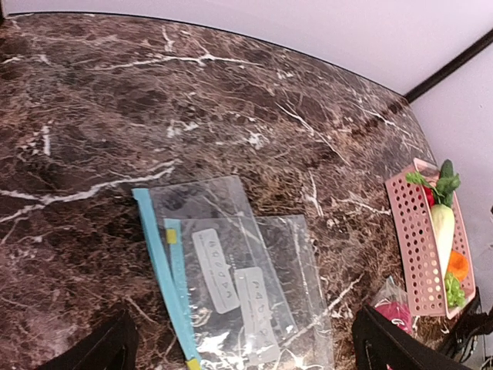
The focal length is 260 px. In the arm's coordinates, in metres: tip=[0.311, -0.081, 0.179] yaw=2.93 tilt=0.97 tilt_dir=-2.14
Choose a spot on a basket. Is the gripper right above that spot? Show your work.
Basket: pixel (410, 207)
Spot straight below the gripper: (167, 313)
Gap right in the picture: about 0.397 m
Gap up in the picture: about 0.152 m
Picture right, in the arm's axes = (cos(yaw), sin(yaw)) = (cos(2.93), sin(2.93)) = (-0.978, 0.210)
Picture up, in the arm's axes = (-sin(yaw), cos(yaw)) = (-0.210, -0.978)
Move = gap right * picture right + gap up * picture up = 0.397 * (-0.978, 0.210) + 0.152 * (-0.210, -0.978) = (-0.420, -0.065) m
New position = tip + move = (0.311, -0.081) + (-0.420, -0.065) = (-0.109, -0.146) m
Distance to move = sqrt((-0.420)^2 + (-0.065)^2) = 0.425 m
Lined up (within 0.02 m)? 0.425 >= 0.02, so no
